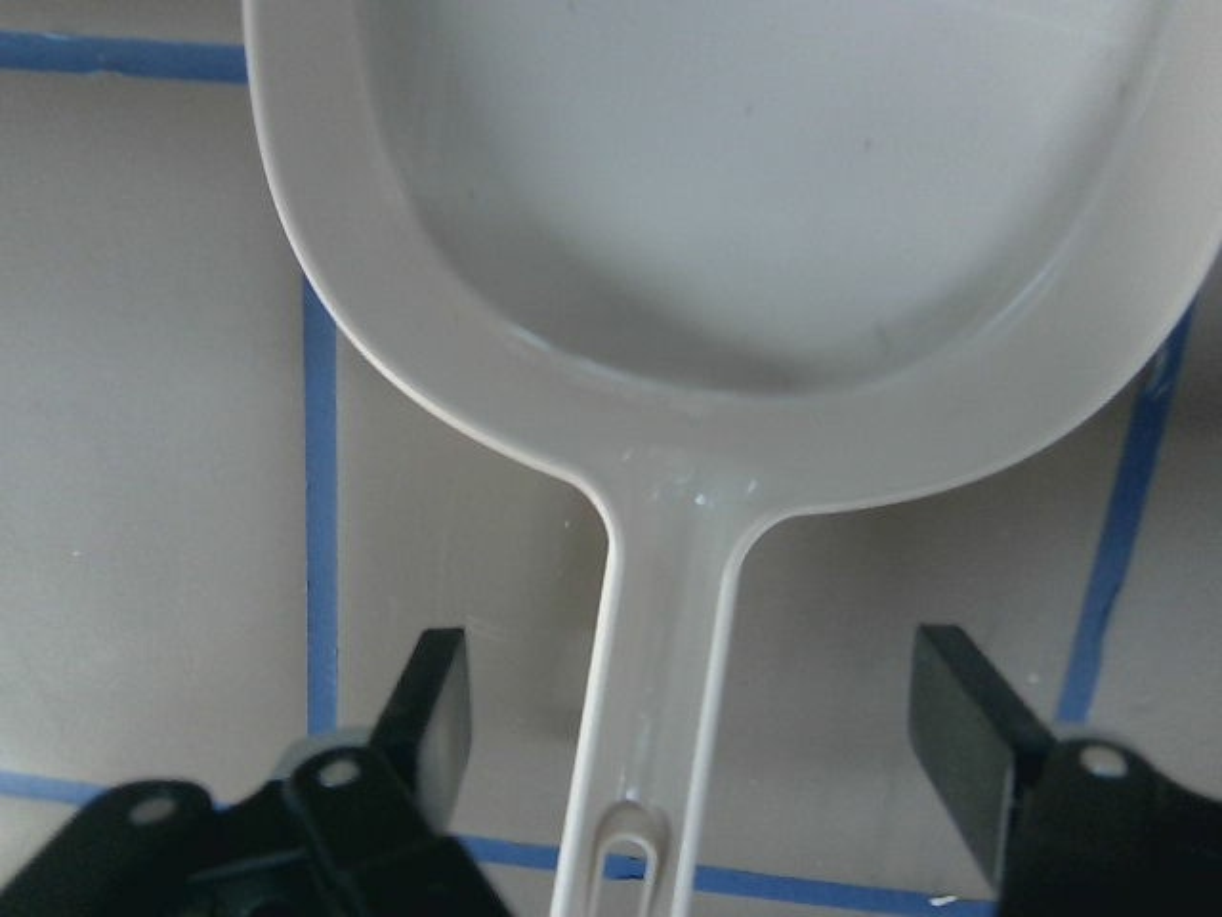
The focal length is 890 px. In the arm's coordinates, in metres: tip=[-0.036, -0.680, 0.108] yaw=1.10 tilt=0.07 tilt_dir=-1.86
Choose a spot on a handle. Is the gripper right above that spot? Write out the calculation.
Handle: at (680, 535)
Going straight down, the gripper lands at: (696, 564)
Error right in the picture: about -0.003 m
Error up in the picture: about 0.006 m
Picture right, in the arm's axes = (cos(yaw), sin(yaw)) = (cos(1.10), sin(1.10)) = (0.454, 0.891)
Picture up, in the arm's axes = (-sin(yaw), cos(yaw)) = (-0.891, 0.454)
Move = error right * picture right + error up * picture up = -0.003 * (0.454, 0.891) + 0.006 * (-0.891, 0.454) = (-0.007, 0.000) m
Goal = tip + move = (-0.036, -0.680) + (-0.007, 0.000) = (-0.043, -0.680) m
Distance to move = sqrt((-0.007)^2 + 0.000^2) = 0.007 m
Lined up (within 0.02 m)? 0.007 < 0.02, so yes
